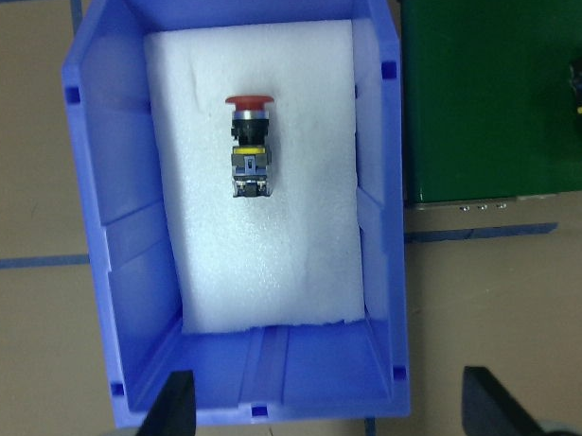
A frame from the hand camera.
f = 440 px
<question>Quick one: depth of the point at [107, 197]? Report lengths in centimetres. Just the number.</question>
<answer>30.6</answer>
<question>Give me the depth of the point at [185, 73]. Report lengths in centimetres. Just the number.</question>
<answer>37.3</answer>
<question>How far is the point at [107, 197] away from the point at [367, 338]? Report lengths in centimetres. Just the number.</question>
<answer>24.1</answer>
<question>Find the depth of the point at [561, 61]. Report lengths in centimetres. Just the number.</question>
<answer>32.5</answer>
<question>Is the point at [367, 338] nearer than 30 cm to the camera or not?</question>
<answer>No.</answer>
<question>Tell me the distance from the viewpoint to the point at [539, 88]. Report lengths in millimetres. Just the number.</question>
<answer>328</answer>
